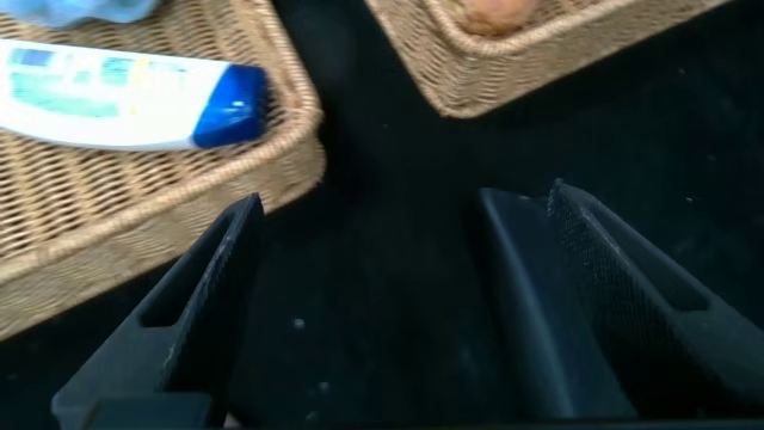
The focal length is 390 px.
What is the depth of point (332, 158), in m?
0.259
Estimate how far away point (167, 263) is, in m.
0.233
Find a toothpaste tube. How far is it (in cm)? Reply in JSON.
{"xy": [119, 83], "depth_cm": 21.4}
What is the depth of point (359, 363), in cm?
21.8
